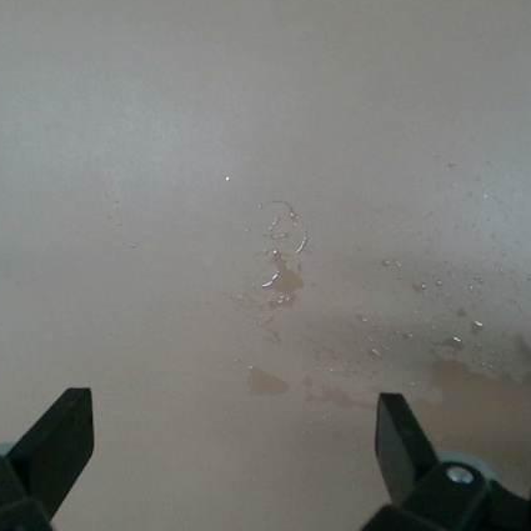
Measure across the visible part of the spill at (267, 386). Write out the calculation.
True span ~ 4.7 cm
Edge pixels: (247, 377), (282, 393)
Span in the image = sqrt((282 - 247)**2 + (393 - 377)**2) = 38 px
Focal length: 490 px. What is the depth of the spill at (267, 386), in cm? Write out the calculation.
Distance from the camera = focal length * true span / span in the image = 490 * 4.7 / 38 = 60.6 cm
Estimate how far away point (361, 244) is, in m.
0.566
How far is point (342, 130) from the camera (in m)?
0.558
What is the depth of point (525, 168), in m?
0.553
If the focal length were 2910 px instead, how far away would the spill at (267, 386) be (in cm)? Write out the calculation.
Distance from the camera = focal length * true span / span in the image = 2910 * 4.7 / 38 = 359.9 cm
